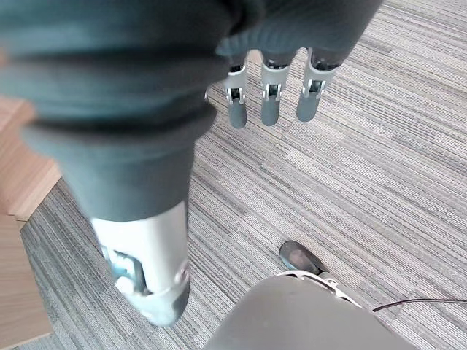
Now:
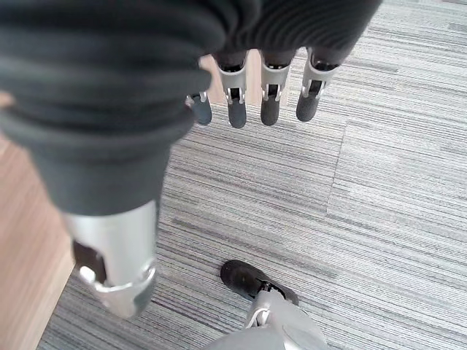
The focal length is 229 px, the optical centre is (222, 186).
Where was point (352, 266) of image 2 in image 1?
[257, 211]
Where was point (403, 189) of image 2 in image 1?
[333, 163]
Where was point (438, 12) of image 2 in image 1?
out of view
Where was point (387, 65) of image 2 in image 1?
[382, 45]
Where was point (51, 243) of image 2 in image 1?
hidden
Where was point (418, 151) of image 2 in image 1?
[367, 135]
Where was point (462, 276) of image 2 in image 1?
[349, 250]
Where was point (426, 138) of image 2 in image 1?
[383, 124]
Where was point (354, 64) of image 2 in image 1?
hidden
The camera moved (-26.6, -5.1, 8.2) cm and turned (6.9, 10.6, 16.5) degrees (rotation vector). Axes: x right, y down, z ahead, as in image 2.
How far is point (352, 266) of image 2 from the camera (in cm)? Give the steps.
Same point in image 1: (257, 211)
Lens distortion: small
Without the rotation = (257, 211) rotated by (-6.9, -10.6, -16.5) degrees = (225, 234)
Parallax in x = 225 - 352 = -127 px
Pixels from centre = 225 - 222 = 3 px
Depth = (focal length * move right - pixels from centre * move ahead) / parallax = (229 * (-26.6) - 3 * 8.2) / (-127) = (-6091.4 - 24.6) / (-127) = -6116 / (-127) = 48.2 cm
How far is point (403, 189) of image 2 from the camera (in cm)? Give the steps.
Same point in image 1: (333, 163)
Lens distortion: small
Without the rotation = (333, 163) rotated by (-6.9, -10.6, -16.5) degrees = (278, 168)
Parallax in x = 278 - 403 = -125 px
Pixels from centre = 278 - 222 = 56 px
Depth = (focal length * move right - pixels from centre * move ahead) / parallax = (229 * (-26.6) - 56 * 8.2) / (-125) = (-6091.4 - 459.2) / (-125) = -6550.6 / (-125) = 52.4 cm
